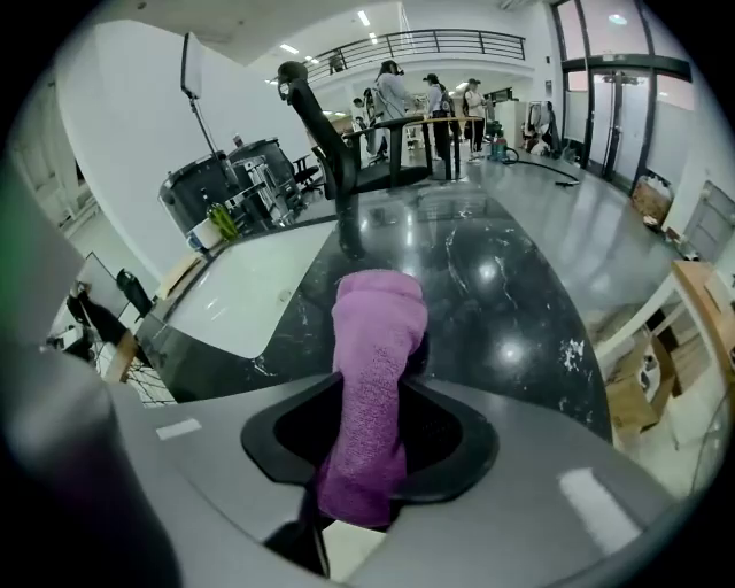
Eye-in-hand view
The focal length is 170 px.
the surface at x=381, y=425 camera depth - 85mm.
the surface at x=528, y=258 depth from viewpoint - 144mm.
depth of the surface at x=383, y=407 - 89mm.
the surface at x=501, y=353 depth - 100mm.
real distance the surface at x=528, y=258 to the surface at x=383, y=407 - 197mm.
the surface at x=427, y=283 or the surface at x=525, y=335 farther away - The surface at x=427, y=283.
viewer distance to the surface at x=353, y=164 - 717mm.
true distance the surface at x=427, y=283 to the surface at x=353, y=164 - 820mm.
